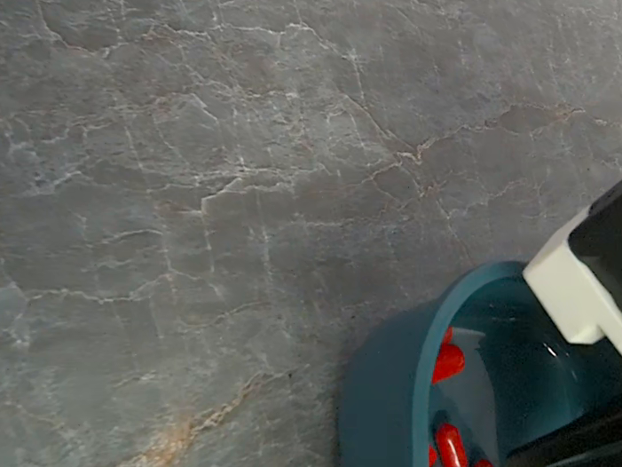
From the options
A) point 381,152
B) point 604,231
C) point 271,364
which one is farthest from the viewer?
point 381,152

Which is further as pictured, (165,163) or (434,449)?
(434,449)

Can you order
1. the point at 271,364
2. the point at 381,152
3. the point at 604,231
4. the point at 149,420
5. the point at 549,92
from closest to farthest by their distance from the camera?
the point at 604,231 → the point at 149,420 → the point at 271,364 → the point at 381,152 → the point at 549,92

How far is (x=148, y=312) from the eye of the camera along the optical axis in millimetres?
205

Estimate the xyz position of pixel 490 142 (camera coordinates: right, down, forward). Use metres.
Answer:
(0.094, -0.044, 0.298)

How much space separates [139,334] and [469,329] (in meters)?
0.135

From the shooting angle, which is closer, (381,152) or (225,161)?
(225,161)

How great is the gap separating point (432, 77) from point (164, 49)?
129 mm

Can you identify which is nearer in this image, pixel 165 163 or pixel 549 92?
pixel 165 163

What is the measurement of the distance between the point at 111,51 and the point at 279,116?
62mm

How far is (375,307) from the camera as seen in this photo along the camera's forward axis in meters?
0.246

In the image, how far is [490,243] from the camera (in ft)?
0.932

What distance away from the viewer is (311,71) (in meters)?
0.254

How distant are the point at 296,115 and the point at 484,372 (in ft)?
0.432

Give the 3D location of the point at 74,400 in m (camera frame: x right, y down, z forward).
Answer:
(-0.066, 0.044, 0.192)

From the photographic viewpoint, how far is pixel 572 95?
34.5 cm

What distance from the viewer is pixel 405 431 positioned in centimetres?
17.1

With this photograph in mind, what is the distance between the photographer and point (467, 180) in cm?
28.5

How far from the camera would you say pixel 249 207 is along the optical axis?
0.228 metres

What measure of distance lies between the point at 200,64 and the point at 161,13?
2.1 cm

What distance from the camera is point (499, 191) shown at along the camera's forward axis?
0.968 ft

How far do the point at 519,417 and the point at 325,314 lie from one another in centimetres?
10.6

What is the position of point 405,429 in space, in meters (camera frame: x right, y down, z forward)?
(0.028, 0.051, 0.171)
